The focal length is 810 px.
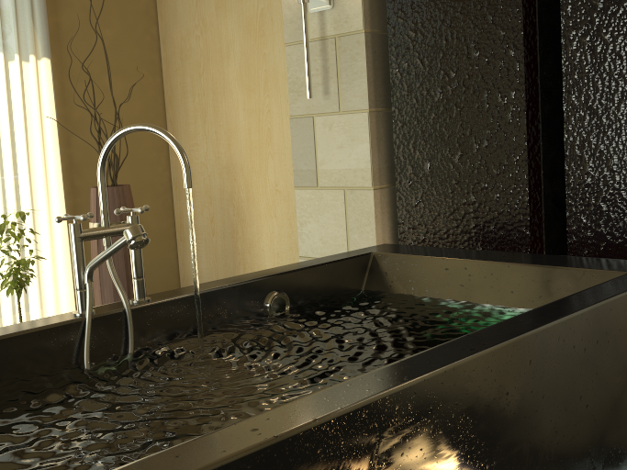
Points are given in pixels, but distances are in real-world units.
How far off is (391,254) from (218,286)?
2.16 feet

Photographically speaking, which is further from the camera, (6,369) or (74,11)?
(74,11)

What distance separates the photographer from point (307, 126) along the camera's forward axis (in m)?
3.47

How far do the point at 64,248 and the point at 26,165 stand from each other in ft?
1.56

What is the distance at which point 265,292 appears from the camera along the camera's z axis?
94.2 inches

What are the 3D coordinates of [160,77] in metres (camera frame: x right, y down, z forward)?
(-0.89, -0.91, 4.71)

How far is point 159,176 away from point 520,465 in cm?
351

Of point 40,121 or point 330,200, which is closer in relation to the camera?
point 330,200

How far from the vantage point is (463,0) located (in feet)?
9.37

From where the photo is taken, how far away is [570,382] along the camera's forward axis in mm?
1702

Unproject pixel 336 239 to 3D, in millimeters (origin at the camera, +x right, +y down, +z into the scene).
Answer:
(97, 17, 3437)

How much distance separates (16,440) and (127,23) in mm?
3447

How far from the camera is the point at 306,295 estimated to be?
2509mm

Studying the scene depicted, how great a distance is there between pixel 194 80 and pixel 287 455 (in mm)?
3629

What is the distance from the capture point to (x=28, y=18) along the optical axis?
13.5 ft

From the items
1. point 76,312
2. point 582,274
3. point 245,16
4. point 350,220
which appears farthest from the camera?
point 245,16

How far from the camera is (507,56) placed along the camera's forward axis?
276 centimetres

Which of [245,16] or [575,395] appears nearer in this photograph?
[575,395]

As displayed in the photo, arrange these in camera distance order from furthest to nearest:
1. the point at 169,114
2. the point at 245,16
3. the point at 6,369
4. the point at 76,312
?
the point at 169,114, the point at 245,16, the point at 76,312, the point at 6,369

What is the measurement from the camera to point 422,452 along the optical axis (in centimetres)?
135

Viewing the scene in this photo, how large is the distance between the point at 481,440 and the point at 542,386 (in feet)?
0.73

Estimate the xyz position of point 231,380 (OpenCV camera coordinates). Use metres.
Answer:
(-0.18, 0.32, 1.79)

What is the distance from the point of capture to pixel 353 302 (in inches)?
98.0
